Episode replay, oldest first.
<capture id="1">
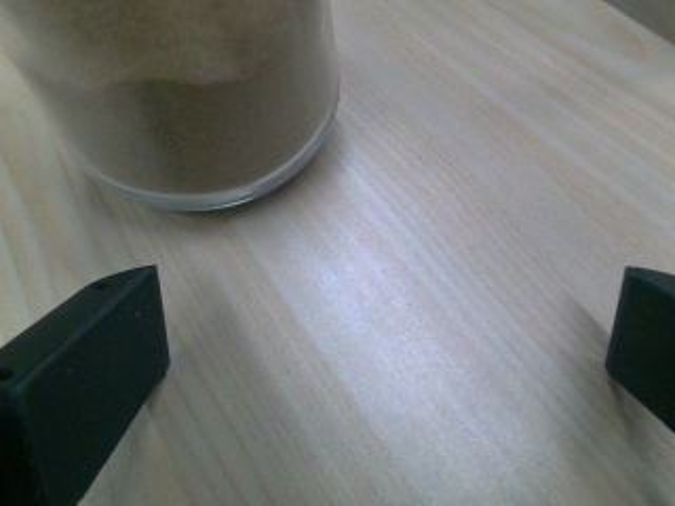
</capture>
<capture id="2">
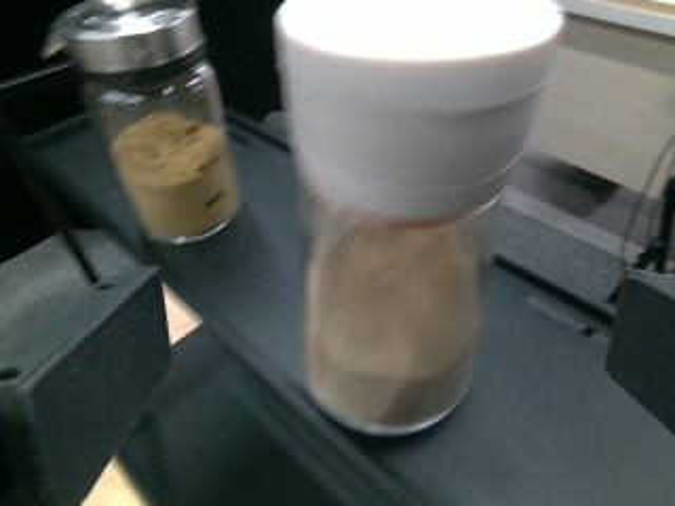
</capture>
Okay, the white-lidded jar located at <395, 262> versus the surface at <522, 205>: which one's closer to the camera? white-lidded jar located at <395, 262>
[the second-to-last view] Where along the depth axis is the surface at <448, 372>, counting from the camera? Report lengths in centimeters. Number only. 12.7
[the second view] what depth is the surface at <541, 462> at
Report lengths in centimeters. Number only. 15.9
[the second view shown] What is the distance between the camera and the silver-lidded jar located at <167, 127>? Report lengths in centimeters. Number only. 20.4
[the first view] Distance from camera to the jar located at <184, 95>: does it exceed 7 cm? Yep.
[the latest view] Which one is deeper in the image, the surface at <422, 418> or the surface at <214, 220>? surface at <214, 220>
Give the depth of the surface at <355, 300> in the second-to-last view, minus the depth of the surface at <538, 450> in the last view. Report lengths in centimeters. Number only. -2.5
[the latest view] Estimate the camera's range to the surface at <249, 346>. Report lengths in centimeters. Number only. 19.2
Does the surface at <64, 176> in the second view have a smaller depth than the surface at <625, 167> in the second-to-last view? Nope.
